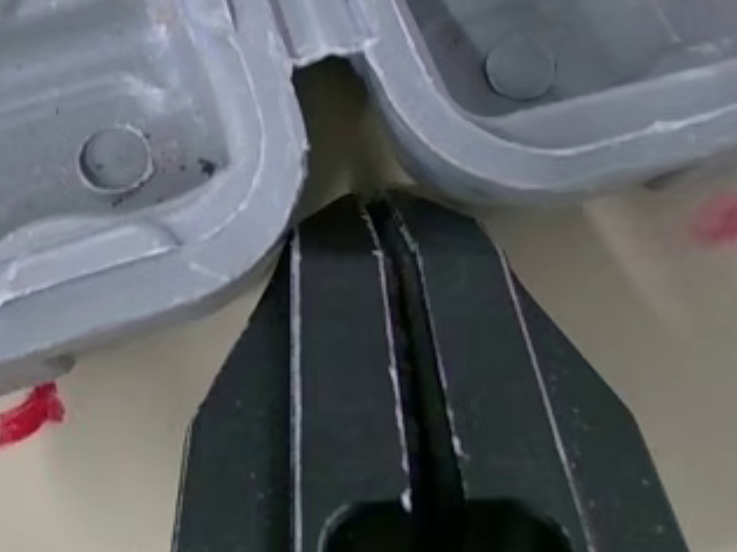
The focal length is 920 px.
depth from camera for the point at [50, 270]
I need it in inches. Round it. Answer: 3 in from the camera.
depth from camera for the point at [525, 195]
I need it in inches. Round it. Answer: 3 in from the camera.
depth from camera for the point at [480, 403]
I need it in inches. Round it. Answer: 3 in from the camera.
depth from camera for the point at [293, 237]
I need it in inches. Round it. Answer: 3 in from the camera.
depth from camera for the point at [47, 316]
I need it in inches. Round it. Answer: 3 in from the camera.
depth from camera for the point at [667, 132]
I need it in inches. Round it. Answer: 4 in from the camera.
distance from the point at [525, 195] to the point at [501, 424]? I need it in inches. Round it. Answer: About 1 in.
